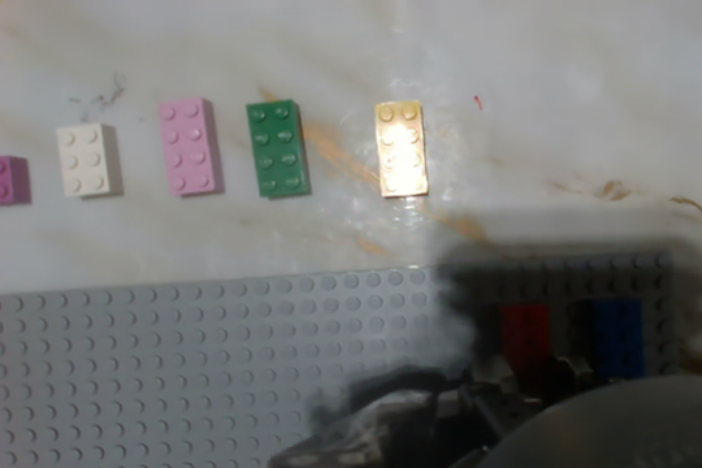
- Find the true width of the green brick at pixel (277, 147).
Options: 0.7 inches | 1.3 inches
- 0.7 inches
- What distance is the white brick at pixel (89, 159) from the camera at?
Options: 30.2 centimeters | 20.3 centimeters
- 20.3 centimeters
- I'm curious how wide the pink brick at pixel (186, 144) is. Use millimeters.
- 18 millimeters
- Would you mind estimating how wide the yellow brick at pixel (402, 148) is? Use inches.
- 0.6 inches
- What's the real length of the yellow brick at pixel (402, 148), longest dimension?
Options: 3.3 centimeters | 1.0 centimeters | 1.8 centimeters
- 3.3 centimeters
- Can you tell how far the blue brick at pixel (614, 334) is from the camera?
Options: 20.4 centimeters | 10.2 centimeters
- 20.4 centimeters
